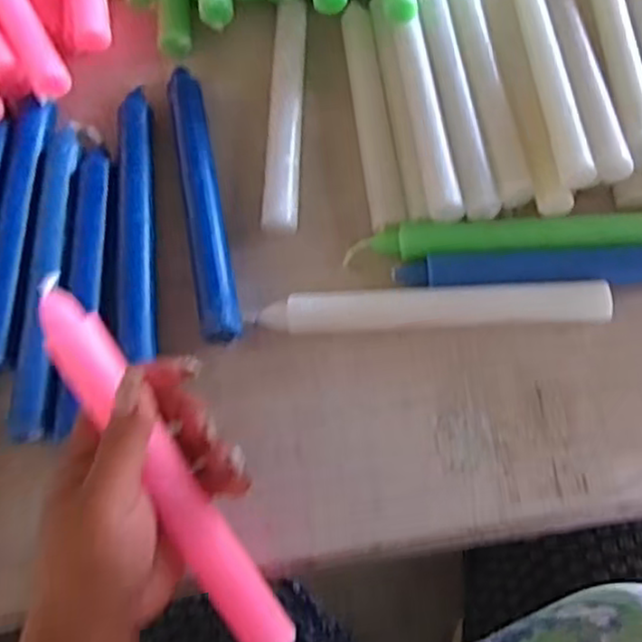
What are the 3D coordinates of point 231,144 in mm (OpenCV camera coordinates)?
(-57, -121, 469)

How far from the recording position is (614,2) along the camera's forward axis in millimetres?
429

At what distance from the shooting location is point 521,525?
1.225 feet

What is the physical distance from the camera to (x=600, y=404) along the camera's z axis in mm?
382

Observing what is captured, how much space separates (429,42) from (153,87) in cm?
19.6

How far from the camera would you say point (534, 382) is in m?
0.39

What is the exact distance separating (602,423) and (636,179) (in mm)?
159

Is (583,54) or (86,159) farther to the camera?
(86,159)

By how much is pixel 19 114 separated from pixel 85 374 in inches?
9.23

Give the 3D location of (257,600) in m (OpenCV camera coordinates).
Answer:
(-0.027, 0.135, 0.367)

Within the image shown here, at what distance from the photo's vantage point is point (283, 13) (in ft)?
1.64

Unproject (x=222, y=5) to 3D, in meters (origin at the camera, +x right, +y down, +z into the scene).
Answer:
(-0.067, -0.226, 0.485)

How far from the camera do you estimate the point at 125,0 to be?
0.52m

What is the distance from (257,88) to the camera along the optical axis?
485 millimetres

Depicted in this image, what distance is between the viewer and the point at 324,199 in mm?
448

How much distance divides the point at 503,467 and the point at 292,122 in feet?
0.85

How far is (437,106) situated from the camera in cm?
43.2

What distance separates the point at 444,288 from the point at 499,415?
0.263 feet

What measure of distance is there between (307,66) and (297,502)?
302mm

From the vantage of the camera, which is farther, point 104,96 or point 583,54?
point 104,96
